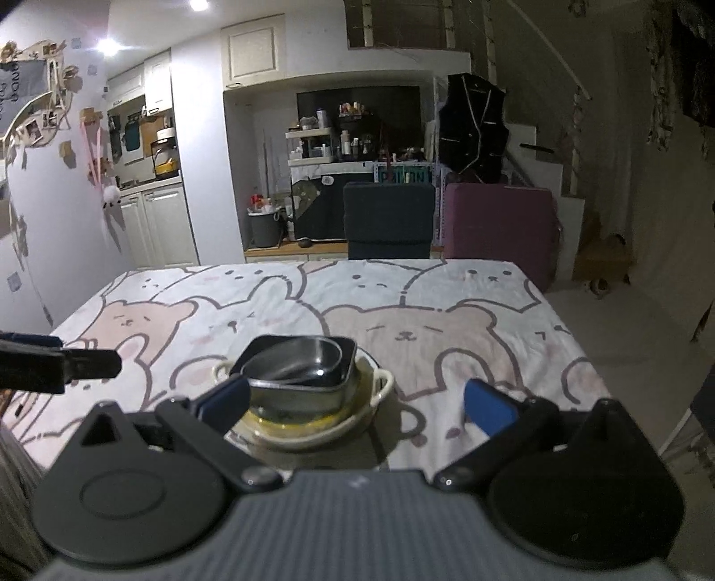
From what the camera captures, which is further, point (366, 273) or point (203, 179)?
point (203, 179)

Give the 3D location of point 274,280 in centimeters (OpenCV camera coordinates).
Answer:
(-20.1, -5.5, 77.8)

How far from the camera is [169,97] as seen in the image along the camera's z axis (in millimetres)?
1877

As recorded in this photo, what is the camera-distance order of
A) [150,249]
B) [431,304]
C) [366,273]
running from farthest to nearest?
[150,249], [366,273], [431,304]

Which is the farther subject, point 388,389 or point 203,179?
point 203,179

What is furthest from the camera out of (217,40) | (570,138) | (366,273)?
(570,138)

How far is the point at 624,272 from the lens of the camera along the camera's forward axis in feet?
7.448

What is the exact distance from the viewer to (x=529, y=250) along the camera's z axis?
81.88 inches

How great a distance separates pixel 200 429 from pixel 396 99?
2.693m

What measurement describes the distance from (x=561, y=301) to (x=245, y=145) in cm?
268.0

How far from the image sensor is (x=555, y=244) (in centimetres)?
221.7

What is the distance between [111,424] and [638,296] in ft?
10.283

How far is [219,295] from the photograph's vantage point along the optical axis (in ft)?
2.399

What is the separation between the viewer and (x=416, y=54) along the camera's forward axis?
1.650m

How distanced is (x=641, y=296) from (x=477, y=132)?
1963 mm

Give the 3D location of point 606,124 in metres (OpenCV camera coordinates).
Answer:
(2.133, -1.543, 1.935)

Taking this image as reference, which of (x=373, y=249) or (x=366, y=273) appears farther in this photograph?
(x=373, y=249)

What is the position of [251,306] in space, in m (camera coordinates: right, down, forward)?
(-0.224, 0.006, 0.674)

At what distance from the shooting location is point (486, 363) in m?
0.480

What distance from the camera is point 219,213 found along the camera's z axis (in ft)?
7.626

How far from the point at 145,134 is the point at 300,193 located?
1.851m

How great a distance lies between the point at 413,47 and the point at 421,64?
5.58 inches

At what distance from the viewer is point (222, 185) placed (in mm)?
2208
